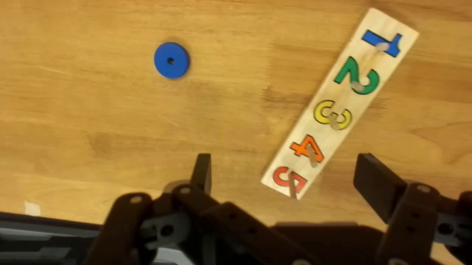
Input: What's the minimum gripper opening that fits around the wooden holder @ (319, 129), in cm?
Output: 5.7 cm
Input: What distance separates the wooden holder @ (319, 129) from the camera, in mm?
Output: 304 mm
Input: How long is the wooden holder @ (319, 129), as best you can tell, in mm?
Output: 222 mm
